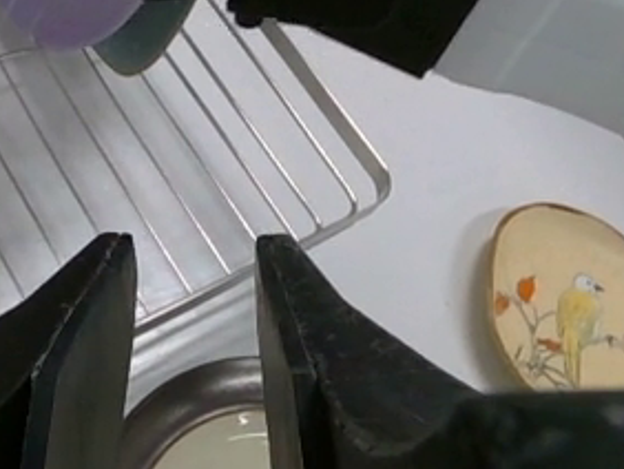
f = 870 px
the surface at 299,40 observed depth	69.5 cm
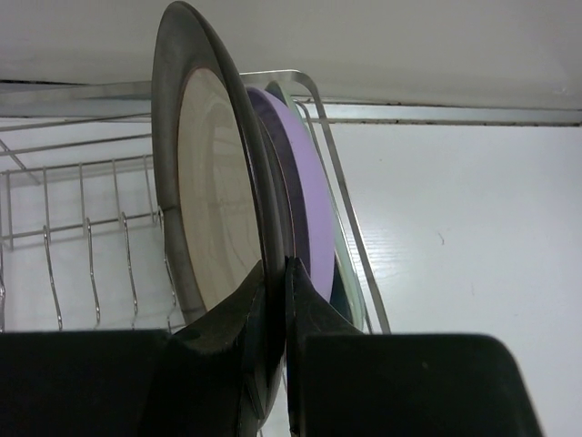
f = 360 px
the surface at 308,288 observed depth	10.9 cm
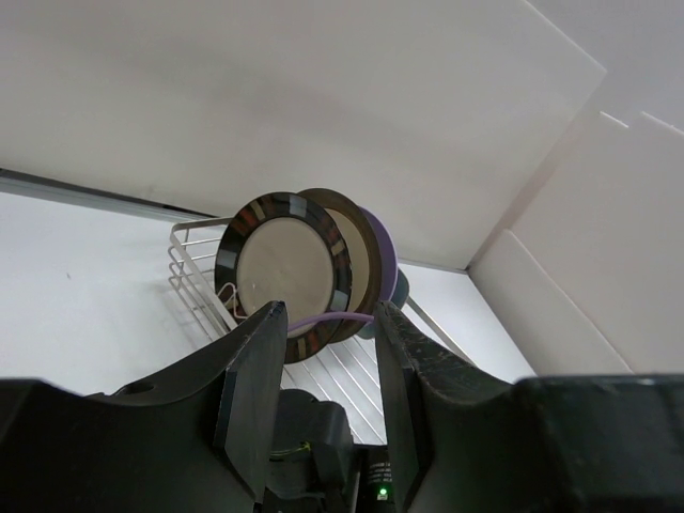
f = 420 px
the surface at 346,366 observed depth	64.7 cm
